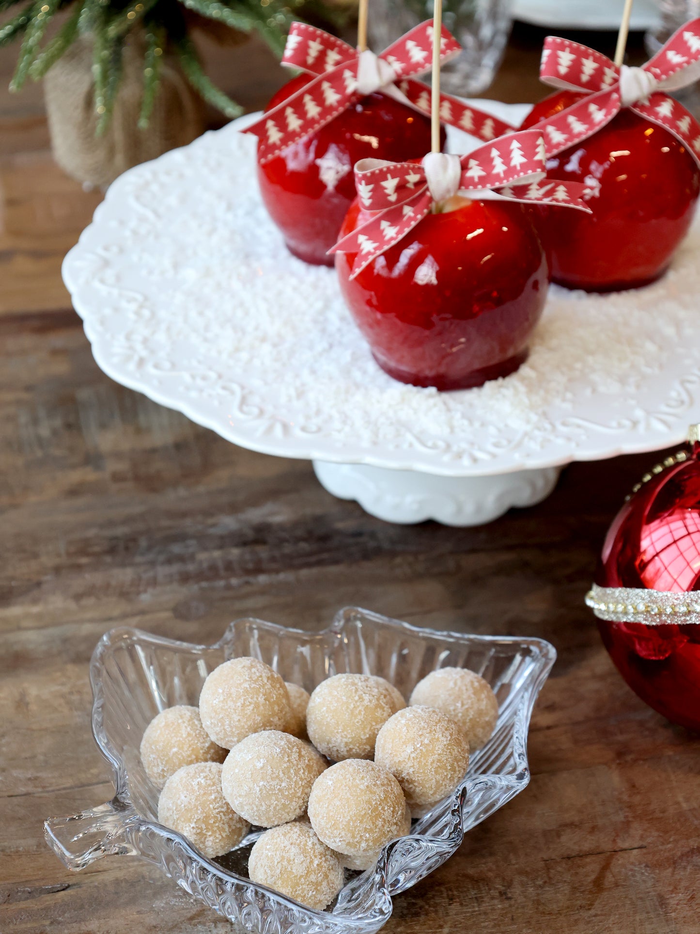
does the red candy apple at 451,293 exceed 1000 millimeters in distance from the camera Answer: no
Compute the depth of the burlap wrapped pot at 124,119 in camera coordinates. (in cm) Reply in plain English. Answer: The estimated depth of the burlap wrapped pot at 124,119 from the camera is 73.5 centimeters.
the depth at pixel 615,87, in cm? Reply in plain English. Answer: Seen from the camera, pixel 615,87 lies at a depth of 53.7 centimeters.
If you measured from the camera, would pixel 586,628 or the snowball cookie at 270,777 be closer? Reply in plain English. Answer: Between pixel 586,628 and the snowball cookie at 270,777, the one that comes first in depth is the snowball cookie at 270,777.
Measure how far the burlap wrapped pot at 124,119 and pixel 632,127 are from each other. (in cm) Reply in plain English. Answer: distance from the burlap wrapped pot at 124,119 to pixel 632,127 is roughly 29.5 centimeters
